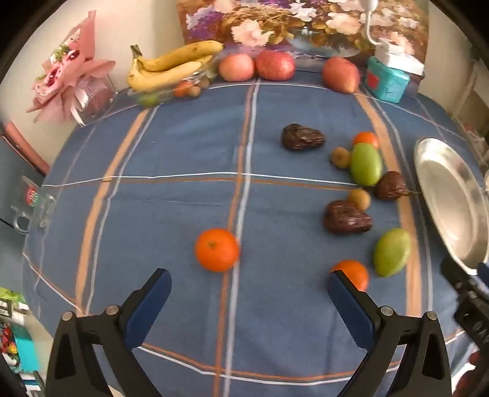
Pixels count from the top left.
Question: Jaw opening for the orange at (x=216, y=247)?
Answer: 1.6 in

